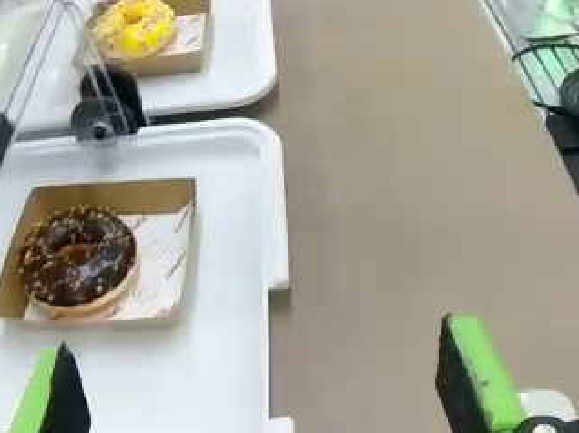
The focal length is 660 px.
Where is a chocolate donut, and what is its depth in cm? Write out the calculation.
Location: (77, 255)
Opposite edges: (19, 256), (135, 256)
Span in pixels = 135 - 19 = 116 px
True span: about 8.9 cm
Depth = focal length * true span / span in pixels = 660 * 8.9 / 116 = 50.6 cm
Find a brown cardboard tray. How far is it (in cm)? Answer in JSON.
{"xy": [157, 208], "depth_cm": 53.3}
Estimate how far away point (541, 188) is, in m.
0.491
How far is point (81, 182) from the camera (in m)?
0.538
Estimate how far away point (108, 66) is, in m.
0.584
